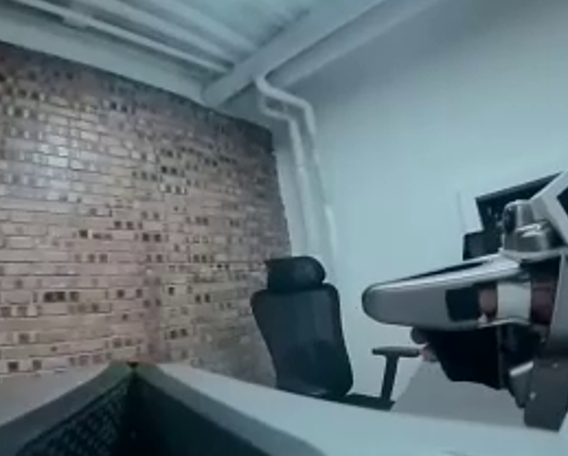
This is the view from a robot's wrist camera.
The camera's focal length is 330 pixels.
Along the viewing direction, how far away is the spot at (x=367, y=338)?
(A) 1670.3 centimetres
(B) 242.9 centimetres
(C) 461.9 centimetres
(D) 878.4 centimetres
(B)
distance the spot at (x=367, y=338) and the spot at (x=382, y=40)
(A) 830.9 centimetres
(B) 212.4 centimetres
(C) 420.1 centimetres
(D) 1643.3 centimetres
(B)
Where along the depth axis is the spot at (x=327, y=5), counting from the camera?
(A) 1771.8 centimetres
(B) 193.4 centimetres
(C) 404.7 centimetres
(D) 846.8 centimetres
(B)
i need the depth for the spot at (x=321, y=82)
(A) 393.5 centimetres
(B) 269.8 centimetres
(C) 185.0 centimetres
(B)
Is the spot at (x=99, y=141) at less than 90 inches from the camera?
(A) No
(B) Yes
(B)
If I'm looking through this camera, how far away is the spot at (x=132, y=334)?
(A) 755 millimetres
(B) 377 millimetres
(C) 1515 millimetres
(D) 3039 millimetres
(C)
